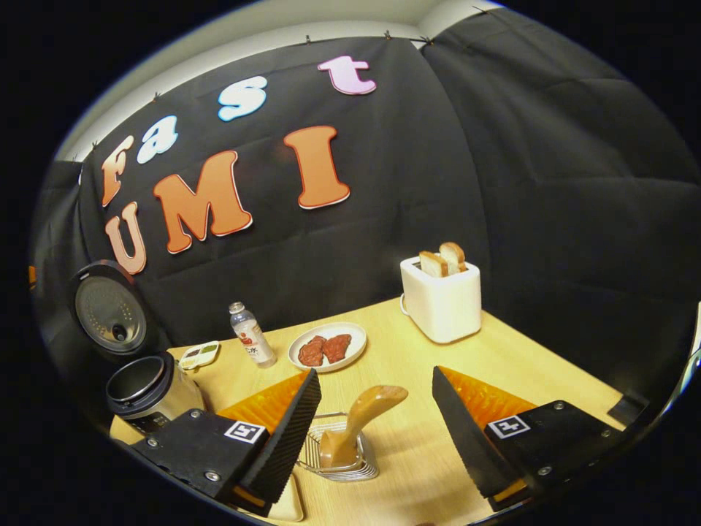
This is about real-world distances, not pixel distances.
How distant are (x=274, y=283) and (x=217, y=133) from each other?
648 millimetres

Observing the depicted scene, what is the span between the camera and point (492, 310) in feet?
2.64

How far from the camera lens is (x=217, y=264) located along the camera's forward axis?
27.88 inches

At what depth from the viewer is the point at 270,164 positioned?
65.4 cm

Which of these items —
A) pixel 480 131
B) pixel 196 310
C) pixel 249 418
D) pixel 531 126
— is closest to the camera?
pixel 249 418

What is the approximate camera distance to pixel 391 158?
0.69m

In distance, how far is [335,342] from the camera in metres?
0.55

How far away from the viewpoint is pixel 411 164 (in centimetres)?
69.5

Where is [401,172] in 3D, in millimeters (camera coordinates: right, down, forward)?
(164, -338, 700)

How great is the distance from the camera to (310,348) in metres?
0.55

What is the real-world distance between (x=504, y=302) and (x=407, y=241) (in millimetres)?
471

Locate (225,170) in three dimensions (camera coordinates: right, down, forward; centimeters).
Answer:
(-41.6, -34.4, 63.2)

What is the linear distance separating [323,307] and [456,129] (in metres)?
0.90

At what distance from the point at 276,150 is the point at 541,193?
835 millimetres

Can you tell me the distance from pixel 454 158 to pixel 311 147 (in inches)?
19.53

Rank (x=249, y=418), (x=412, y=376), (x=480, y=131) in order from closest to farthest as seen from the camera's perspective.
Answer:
(x=249, y=418), (x=412, y=376), (x=480, y=131)

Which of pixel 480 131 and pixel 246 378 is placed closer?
pixel 246 378

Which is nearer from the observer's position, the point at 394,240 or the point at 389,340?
the point at 389,340

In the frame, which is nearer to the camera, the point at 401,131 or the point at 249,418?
the point at 249,418

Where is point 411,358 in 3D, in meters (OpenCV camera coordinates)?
(0.122, 0.222, 0.429)

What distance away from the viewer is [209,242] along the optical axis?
686mm

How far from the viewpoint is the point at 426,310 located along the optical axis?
436 millimetres

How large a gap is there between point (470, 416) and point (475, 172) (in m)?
0.89
